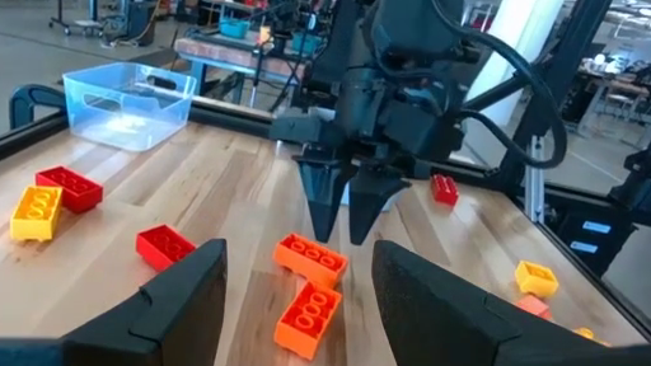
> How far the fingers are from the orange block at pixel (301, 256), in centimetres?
27.5
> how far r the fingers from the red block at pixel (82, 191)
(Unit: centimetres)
37.0
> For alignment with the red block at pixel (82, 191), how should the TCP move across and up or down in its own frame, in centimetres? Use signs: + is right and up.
-20.4, -9.0
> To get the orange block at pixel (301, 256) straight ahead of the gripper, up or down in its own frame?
down
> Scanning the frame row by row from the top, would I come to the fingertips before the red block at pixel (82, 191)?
no
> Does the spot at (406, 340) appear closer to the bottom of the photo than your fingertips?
yes
